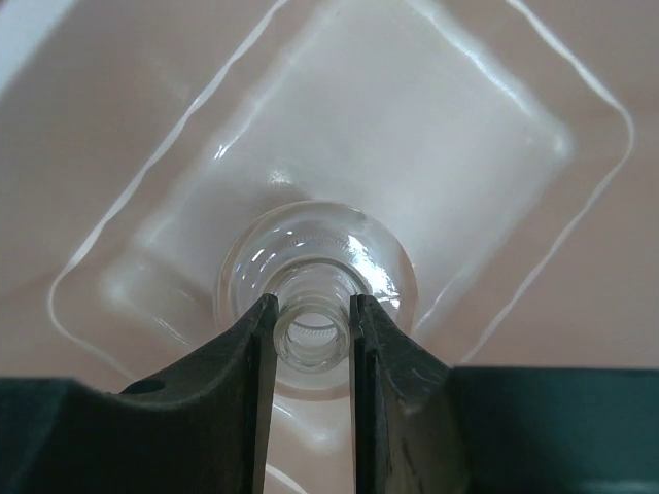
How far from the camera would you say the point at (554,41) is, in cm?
21.5 cm

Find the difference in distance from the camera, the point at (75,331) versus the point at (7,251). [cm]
6.1 cm

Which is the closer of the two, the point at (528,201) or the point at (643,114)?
the point at (643,114)

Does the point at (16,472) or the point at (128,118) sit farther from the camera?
the point at (128,118)

